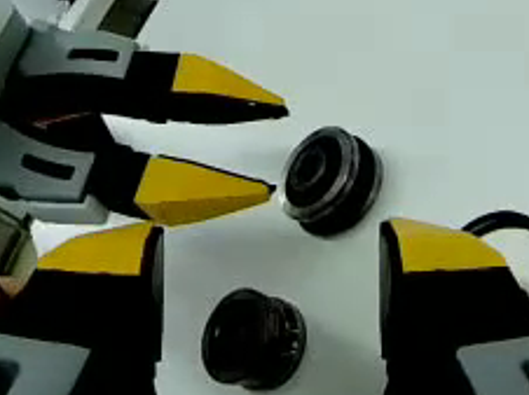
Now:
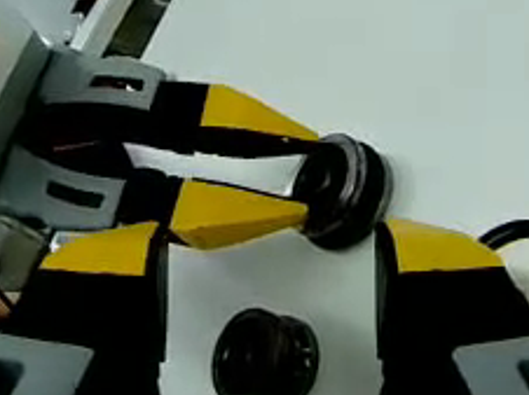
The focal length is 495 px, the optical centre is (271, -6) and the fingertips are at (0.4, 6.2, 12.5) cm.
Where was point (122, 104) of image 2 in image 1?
[97, 73]
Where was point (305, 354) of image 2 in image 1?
[293, 335]
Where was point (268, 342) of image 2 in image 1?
[259, 322]
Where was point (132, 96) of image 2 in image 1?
[107, 67]
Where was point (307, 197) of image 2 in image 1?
[303, 187]
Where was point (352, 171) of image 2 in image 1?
[345, 163]
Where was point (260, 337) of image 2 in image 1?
[252, 317]
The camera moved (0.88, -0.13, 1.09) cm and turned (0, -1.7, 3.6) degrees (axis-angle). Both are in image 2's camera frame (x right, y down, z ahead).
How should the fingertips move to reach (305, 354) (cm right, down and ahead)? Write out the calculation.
Same point in image 1: (293, 335)
Lens distortion: too large to triangulate
Depth ≈ 13.6 cm
Right of the camera ≈ 1.2 cm
Down from the camera ≈ 12.3 cm
Offset = (right, down, depth) - fingertips = (1.2, 12.3, 13.6) - (0.4, 6.2, 12.5) = (0.8, 6.1, 1.1) cm
Between the fingers? no
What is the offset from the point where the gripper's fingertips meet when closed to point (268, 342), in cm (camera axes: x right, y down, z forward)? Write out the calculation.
Same point in image 1: (259, 322)
Lens distortion: too large to triangulate
Depth ≈ 13.8 cm
Right of the camera ≈ -0.1 cm
Down from the camera ≈ 11.9 cm
Offset = (right, down, depth) - fingertips = (-0.1, 11.9, 13.8) - (0.4, 6.2, 12.5) = (-0.5, 5.7, 1.3) cm
Between the fingers? no
